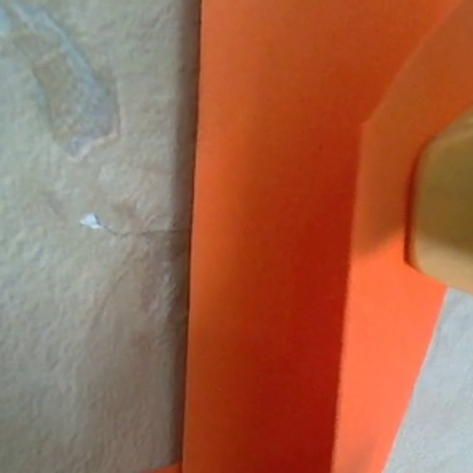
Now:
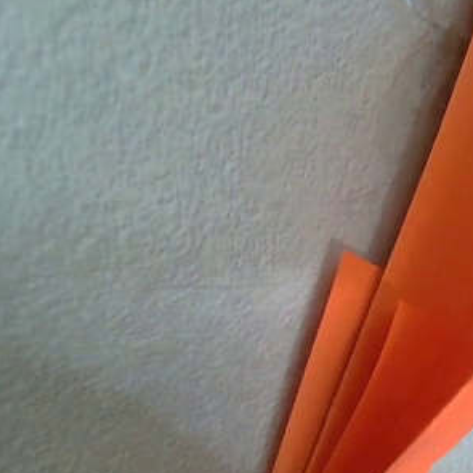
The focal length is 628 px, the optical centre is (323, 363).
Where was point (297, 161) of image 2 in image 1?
out of view
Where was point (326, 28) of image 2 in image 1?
out of view
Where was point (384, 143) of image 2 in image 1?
[98, 395]
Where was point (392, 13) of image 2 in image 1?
[69, 250]
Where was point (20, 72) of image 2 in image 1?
out of view
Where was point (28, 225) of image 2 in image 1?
out of view
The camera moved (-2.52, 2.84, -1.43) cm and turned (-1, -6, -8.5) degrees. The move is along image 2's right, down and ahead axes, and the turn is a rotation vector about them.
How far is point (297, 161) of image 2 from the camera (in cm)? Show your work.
Same point in image 1: out of view, so can't triangulate
Estimated depth ~ 7.2 cm
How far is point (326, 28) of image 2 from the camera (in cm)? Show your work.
Same point in image 1: out of view, so can't triangulate
Estimated depth ~ 7.0 cm
